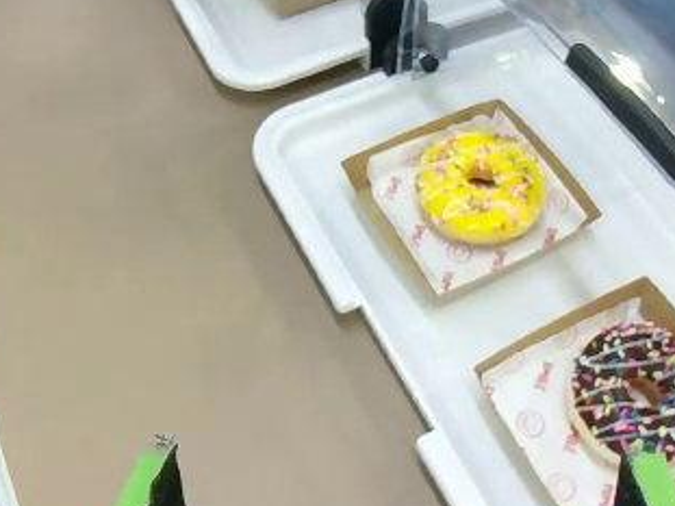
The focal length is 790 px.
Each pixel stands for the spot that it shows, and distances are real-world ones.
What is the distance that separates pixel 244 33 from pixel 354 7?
103mm

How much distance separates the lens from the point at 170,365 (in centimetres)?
51.3

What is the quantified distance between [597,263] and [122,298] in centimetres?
33.7

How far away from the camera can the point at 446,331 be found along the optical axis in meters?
0.513

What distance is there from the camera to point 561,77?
0.638 m

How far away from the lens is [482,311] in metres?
0.521

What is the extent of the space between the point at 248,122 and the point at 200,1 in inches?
6.40

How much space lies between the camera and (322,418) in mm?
490

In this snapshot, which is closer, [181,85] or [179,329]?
[179,329]

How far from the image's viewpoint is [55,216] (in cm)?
58.2

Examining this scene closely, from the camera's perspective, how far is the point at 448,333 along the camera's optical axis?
51.2 centimetres

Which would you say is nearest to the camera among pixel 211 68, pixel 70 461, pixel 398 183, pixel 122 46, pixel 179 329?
pixel 70 461

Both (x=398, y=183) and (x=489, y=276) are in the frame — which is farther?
(x=398, y=183)

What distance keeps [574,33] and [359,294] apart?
21.4cm

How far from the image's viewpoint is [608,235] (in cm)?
55.1

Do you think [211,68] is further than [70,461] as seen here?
Yes

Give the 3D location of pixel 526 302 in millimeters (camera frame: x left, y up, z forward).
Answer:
(-128, -34, 523)

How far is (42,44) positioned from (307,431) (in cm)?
45.3

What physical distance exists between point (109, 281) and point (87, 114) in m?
0.171

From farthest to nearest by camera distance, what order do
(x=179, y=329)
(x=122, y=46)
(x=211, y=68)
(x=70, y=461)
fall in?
(x=122, y=46) > (x=211, y=68) > (x=179, y=329) > (x=70, y=461)

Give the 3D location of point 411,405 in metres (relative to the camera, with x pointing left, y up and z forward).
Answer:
(-0.047, -0.097, 0.493)

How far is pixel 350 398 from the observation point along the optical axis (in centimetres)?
49.8

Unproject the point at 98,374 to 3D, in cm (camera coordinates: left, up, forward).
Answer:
(16.1, -8.2, 51.0)
